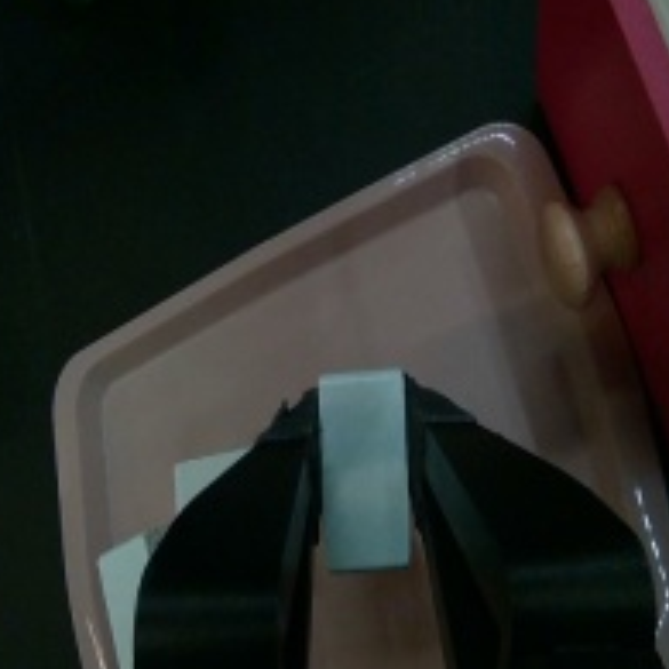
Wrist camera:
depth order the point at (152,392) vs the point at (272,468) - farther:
the point at (152,392)
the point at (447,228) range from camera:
0.200 metres
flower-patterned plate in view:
no
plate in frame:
yes
